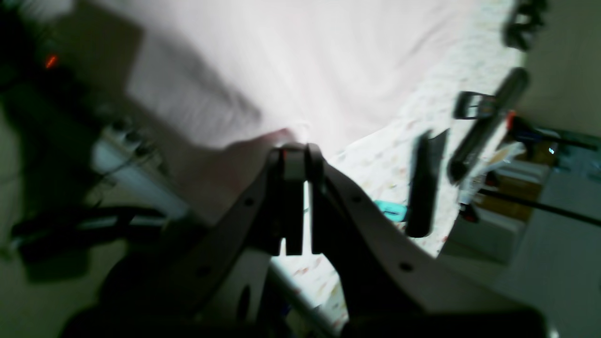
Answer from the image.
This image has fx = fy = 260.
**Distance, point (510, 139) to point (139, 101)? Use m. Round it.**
Point (139, 101) lies at a distance from point (510, 139) of about 0.99 m.

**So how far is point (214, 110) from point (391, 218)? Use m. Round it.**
Measured in 3D, the distance from point (214, 110) to point (391, 218) is 0.30 m.

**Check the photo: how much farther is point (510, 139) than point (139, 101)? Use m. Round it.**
In this image, point (510, 139) is behind point (139, 101) by roughly 0.65 m.

